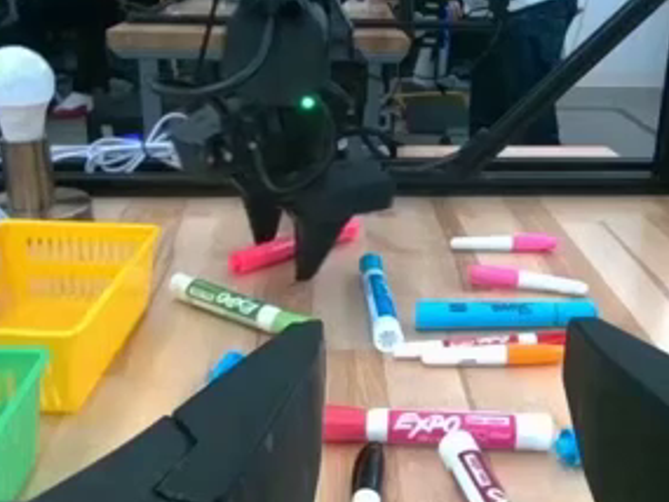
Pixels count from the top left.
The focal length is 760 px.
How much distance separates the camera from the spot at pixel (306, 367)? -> 8.9 centimetres
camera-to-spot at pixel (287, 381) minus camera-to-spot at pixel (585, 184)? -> -66.8 centimetres
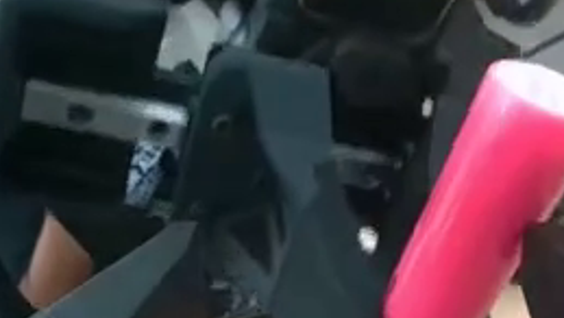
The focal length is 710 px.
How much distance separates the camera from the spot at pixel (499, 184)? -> 10.5 centimetres
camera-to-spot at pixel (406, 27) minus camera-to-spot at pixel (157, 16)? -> 2.9 centimetres
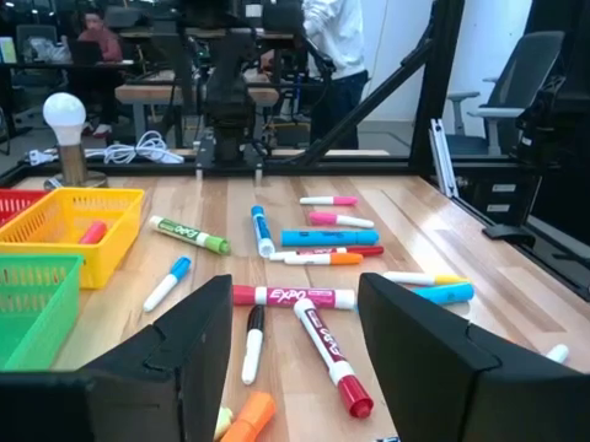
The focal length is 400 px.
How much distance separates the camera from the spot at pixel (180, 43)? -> 36.5 centimetres
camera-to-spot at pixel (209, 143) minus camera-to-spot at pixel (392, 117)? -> -430.6 centimetres
